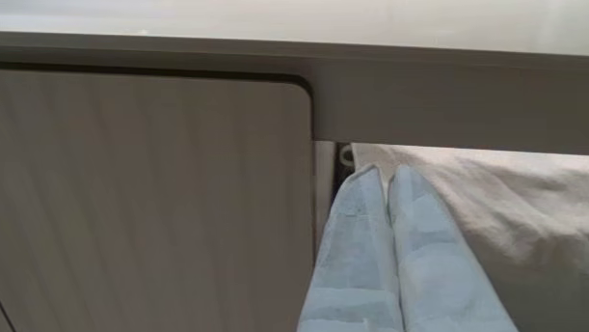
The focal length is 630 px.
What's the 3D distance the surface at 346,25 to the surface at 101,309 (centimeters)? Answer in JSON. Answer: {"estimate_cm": 47.8}
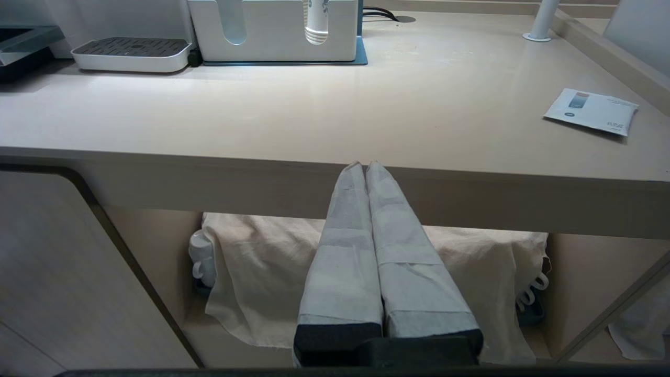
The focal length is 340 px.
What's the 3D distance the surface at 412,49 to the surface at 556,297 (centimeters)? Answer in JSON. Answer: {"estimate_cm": 59.1}
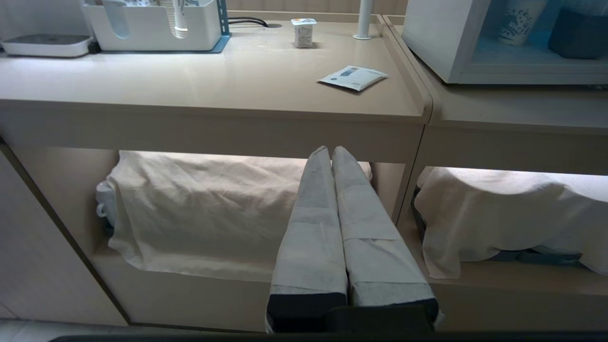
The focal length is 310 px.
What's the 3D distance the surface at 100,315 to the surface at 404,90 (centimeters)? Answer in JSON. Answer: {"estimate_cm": 118.5}
